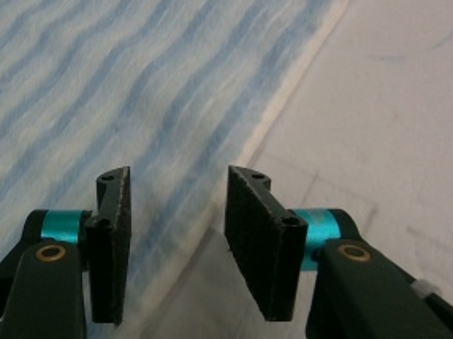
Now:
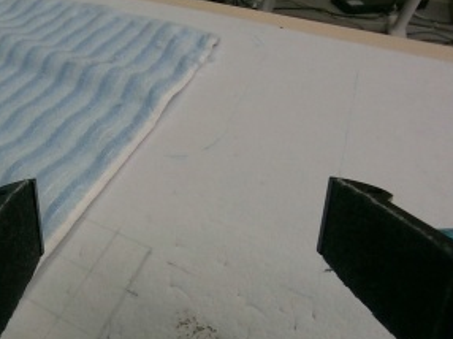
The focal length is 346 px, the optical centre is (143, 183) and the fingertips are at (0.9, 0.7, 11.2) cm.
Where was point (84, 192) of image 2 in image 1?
[260, 111]
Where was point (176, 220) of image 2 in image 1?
[409, 162]
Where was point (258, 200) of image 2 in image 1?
out of view
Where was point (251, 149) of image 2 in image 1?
out of view
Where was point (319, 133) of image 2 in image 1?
out of view
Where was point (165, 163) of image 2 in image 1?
[374, 69]
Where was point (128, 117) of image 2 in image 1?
out of view
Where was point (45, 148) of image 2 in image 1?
[185, 43]
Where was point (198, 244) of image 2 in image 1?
out of view
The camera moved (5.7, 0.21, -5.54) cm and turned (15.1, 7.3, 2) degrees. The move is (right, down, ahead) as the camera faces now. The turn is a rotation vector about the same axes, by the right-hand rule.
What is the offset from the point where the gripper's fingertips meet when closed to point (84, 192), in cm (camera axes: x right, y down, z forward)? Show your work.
Match in image 1: (260, 111)
Lens distortion: small
Without the rotation = (260, 111) rotated by (-15.1, -7.3, -2) degrees = (210, 201)
Shift in x = 210 - 84 = 126 px
Pixels from centre = 210 - 143 = 67 px
Depth = (focal length × move right - pixels from centre × move ahead) / shift = (346 × 5.7 - 67 × (-5.54)) / 126 = (1972.2 - (-371.18)) / 126 = 2343.38 / 126 = 18.6 cm
Right of the camera = (x - centre x) × depth / focal length = (84 - 143) × 18.6 / 346 = -3.2 cm
Down from the camera = (y - centre y) × depth / focal length = (192 - 183) × 18.6 / 346 = 0.5 cm
Offset = (right, down, depth) - fingertips = (-3.2, 0.5, 18.6) - (0.9, 0.7, 11.2) = (-4.1, -0.2, 7.4) cm
Would the fingertips close on that exact spot? no
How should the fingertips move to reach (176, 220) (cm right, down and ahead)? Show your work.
Match in image 1: (409, 162)
Lens distortion: small
Without the rotation = (409, 162) rotated by (-15.1, -7.3, -2) degrees = (349, 244)
Shift in x = 349 - 176 = 173 px
Pixels from centre = 349 - 143 = 206 px
Depth = (focal length × move right - pixels from centre × move ahead) / shift = (346 × 5.7 - 206 × (-5.54)) / 173 = (1972.2 - (-1141.24)) / 173 = 3113.44 / 173 = 18.0 cm
Right of the camera = (x - centre x) × depth / focal length = (176 - 143) × 18.0 / 346 = 1.7 cm
Down from the camera = (y - centre y) × depth / focal length = (220 - 183) × 18.0 / 346 = 1.9 cm
Offset = (right, down, depth) - fingertips = (1.7, 1.9, 18.0) - (0.9, 0.7, 11.2) = (0.8, 1.2, 6.8) cm
Would the fingertips close on that exact spot? no
